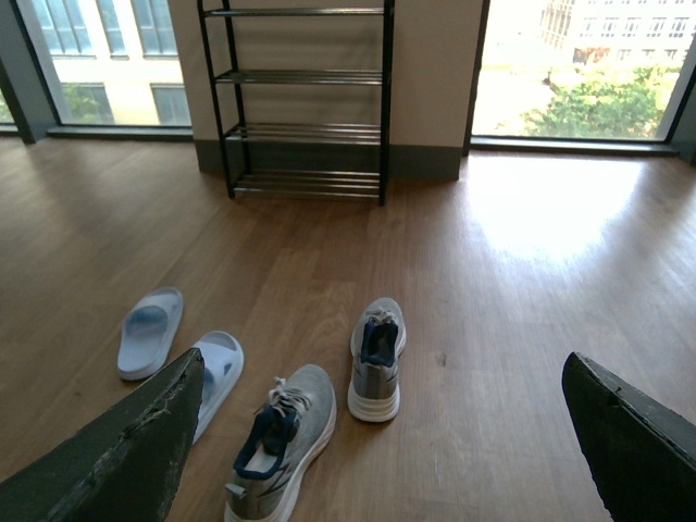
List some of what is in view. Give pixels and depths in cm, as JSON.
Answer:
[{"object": "sneakers", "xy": [277, 442], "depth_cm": 54.6}]

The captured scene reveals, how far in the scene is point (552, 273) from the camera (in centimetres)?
103.7

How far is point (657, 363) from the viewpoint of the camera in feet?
2.566

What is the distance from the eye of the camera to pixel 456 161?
1.520 metres

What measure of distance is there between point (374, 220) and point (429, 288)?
364 millimetres

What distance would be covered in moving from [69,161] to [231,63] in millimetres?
837

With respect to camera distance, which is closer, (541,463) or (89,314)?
(541,463)

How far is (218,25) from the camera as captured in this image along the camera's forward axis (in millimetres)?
1334

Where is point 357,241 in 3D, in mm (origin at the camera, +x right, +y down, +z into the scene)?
(24, -65, 1164)

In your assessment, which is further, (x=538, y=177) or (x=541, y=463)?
(x=538, y=177)

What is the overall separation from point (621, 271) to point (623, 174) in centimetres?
73.1

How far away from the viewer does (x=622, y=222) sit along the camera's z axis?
1264mm

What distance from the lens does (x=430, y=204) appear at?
4.474ft

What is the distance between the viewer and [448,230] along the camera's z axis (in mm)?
1221

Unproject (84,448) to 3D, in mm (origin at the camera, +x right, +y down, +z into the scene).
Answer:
(-42, 29, 67)

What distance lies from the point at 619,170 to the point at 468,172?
58.1cm

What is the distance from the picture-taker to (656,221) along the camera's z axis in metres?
1.269

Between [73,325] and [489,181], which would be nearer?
[73,325]
